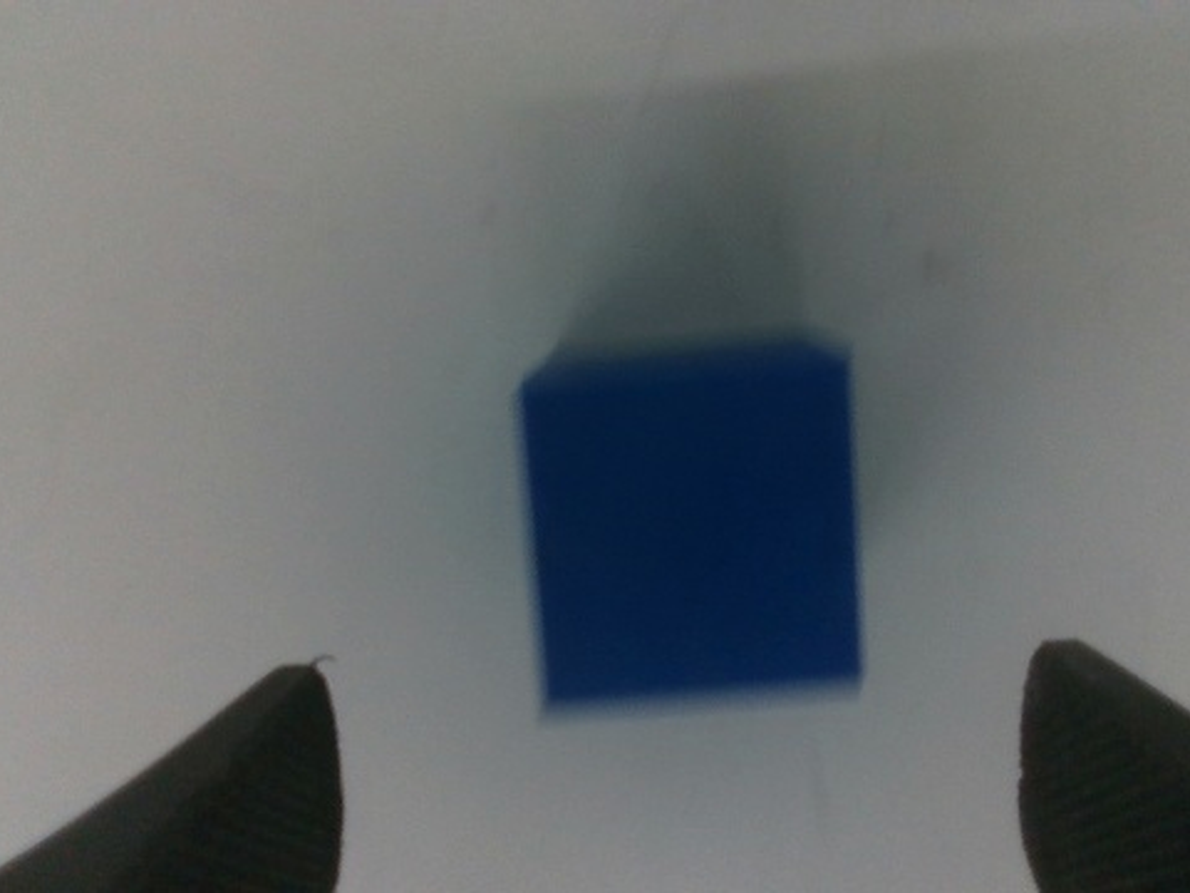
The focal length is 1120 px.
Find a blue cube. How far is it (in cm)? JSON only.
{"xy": [685, 445], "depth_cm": 17.2}
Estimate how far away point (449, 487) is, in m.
0.221
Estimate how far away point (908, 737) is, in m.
0.225
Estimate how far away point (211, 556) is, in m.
0.222
